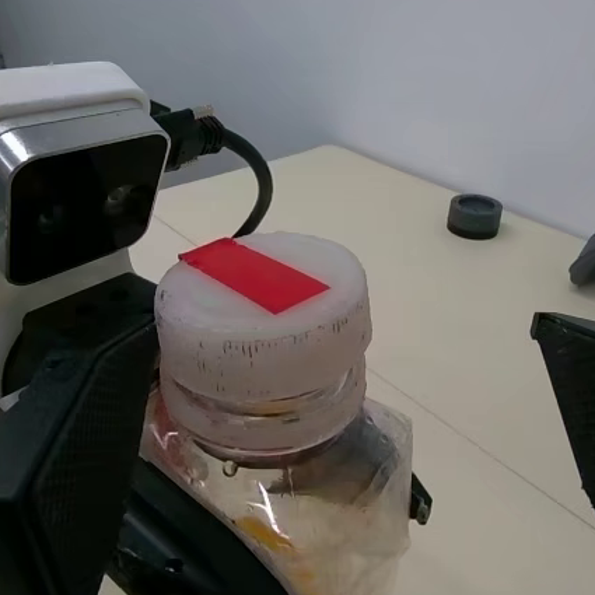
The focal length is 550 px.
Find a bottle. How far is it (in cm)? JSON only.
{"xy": [263, 424], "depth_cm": 10.0}
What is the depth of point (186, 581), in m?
0.103
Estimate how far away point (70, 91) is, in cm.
12.8
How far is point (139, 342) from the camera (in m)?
0.087
